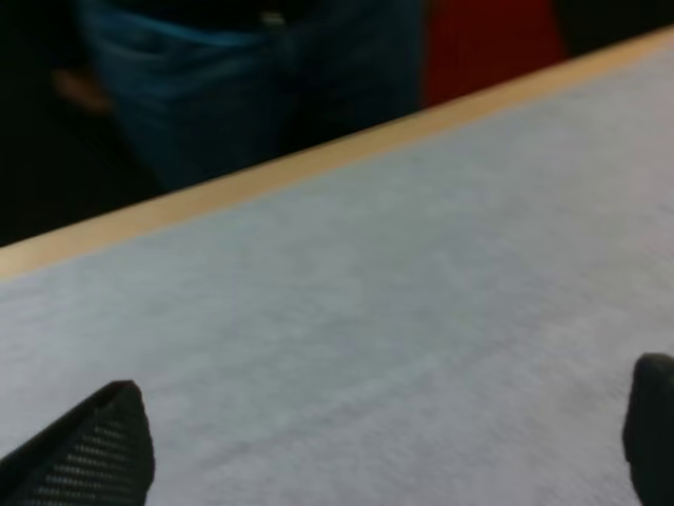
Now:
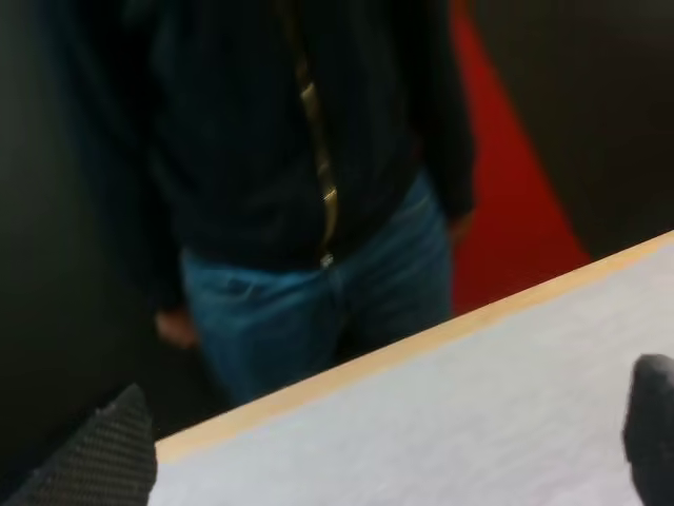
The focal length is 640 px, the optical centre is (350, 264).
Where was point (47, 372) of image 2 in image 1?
out of view
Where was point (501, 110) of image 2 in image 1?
out of view
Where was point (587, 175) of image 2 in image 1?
out of view
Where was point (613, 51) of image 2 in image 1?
out of view
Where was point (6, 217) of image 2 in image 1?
out of view
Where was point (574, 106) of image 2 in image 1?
out of view
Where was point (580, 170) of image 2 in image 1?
out of view
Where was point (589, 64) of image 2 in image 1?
out of view
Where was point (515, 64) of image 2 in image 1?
out of view
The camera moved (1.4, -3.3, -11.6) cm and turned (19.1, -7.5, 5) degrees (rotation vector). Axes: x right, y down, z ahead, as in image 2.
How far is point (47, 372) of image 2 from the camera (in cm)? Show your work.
In image 1: out of view, so can't triangulate
Estimated depth ≈ 94.7 cm
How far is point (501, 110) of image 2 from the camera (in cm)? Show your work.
In image 1: out of view, so can't triangulate
Estimated depth ≈ 97.1 cm
